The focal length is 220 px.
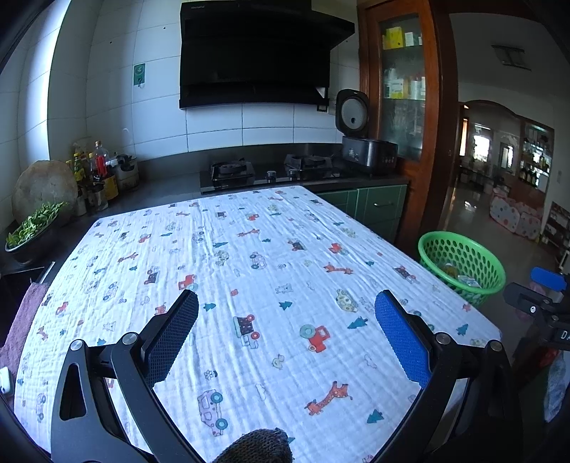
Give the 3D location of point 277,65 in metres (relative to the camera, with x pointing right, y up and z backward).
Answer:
(-0.052, 0.929, -0.989)

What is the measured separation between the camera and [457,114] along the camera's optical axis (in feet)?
2.94

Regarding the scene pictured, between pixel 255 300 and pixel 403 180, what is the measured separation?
1149 mm

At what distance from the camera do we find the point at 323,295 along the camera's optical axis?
0.32m

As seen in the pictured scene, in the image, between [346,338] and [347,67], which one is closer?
[346,338]

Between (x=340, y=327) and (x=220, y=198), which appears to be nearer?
(x=340, y=327)

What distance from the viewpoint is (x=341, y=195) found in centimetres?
98.6

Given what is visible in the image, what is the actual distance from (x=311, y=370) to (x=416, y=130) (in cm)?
136.3

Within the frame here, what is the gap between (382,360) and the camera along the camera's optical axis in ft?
0.69

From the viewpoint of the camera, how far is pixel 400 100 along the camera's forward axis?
1.10 m

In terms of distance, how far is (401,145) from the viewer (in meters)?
1.21

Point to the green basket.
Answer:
(488, 270)

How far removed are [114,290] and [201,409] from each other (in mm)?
274

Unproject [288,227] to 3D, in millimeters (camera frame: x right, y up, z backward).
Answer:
(4, 5, -515)

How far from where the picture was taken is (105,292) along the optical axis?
28.5 cm

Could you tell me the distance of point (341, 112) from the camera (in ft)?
3.76

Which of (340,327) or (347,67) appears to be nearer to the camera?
(340,327)

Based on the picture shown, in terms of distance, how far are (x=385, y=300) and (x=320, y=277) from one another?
0.859 feet
